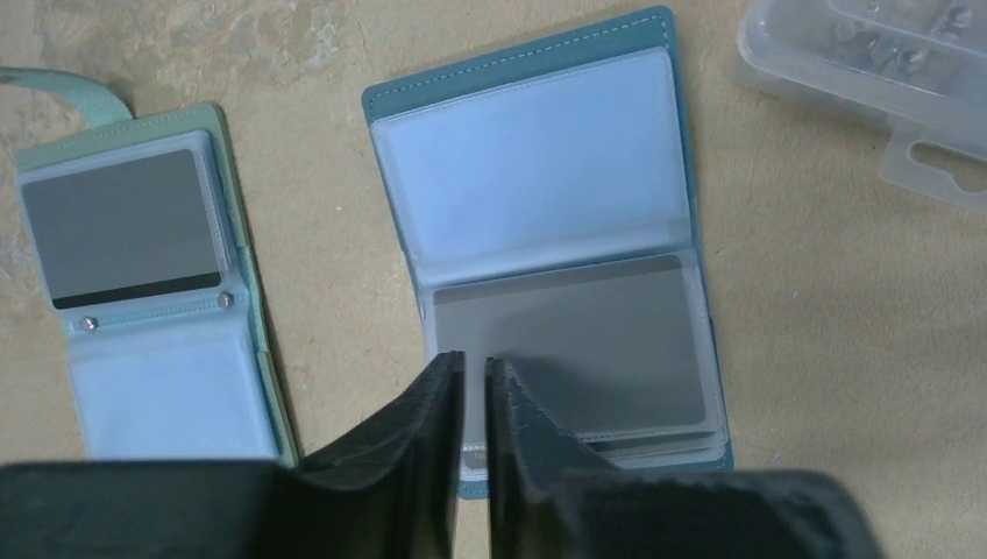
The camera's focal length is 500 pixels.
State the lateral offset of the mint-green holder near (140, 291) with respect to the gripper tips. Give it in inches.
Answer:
Probably 5.6 inches to the left.
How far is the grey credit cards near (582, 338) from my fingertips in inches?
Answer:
1.5 inches from the fingertips.
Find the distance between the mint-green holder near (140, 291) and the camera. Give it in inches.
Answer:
I'd say 8.1 inches.
